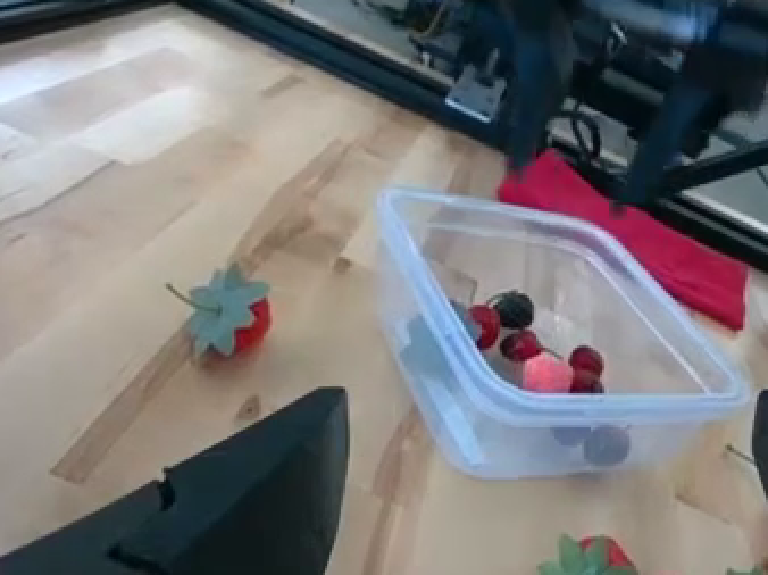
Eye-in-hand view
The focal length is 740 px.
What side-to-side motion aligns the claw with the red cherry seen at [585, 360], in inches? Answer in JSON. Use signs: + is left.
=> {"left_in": -1.8}
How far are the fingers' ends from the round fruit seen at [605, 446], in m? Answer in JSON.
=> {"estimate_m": 0.256}
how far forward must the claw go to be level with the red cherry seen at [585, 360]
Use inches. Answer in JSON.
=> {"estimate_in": 11.8}
